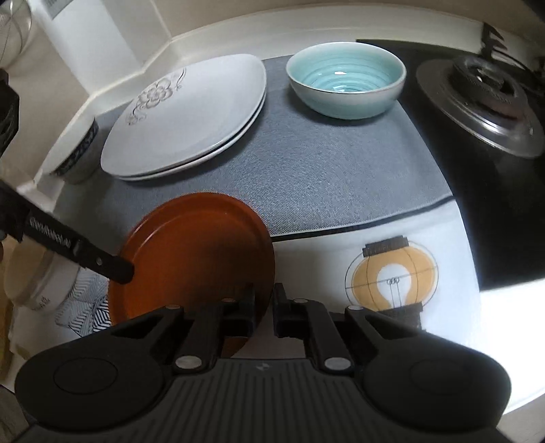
The teal bowl at (346, 83) is more remote from the camera than the mat at (341, 177) by four centimetres.
Between the striped cloth at (85, 307) and point (298, 20), the object deeper in the scene is point (298, 20).
Point (195, 330) is at a depth of seven centimetres.
The straight-line distance between the teal bowl at (346, 83) and point (195, 330) is twenty-nine centimetres.
In camera coordinates, point (236, 305) has a depth of ten centimetres.
Looking through the camera, point (293, 187) is about twenty-one centimetres away.
Seen from the camera, point (351, 302) lies at a depth of sixteen centimetres.
The distance between the camera and point (331, 34) comes out to thirty-five centimetres.
